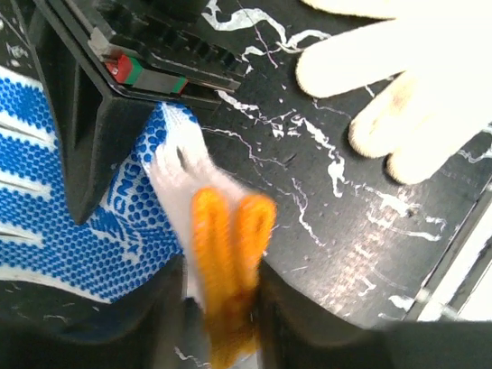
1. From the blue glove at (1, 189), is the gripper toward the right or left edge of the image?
right
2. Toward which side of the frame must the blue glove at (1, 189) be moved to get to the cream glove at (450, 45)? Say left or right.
right
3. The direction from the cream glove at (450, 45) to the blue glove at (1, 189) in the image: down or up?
down
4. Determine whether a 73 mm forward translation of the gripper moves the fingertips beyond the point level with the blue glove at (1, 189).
yes
